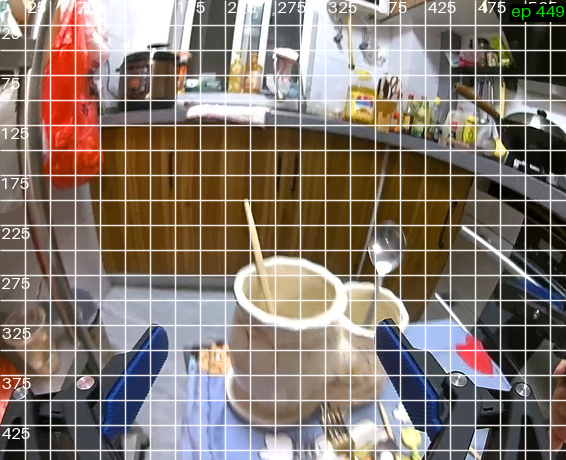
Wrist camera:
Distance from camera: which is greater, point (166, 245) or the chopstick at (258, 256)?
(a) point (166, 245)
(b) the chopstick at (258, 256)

a

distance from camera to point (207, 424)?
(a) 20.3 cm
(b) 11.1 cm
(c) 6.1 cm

a

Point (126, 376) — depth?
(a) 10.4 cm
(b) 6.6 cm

b

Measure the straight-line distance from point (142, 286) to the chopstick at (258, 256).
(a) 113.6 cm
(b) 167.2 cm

a

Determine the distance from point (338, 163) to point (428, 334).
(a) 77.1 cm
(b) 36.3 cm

a

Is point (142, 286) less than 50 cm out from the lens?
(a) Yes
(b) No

b

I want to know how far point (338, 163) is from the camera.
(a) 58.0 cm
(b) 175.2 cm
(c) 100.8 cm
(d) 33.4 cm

c

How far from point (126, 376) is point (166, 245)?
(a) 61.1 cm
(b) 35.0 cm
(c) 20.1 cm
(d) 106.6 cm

d

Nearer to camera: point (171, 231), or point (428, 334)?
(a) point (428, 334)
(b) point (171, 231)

a

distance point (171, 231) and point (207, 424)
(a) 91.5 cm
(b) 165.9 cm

a

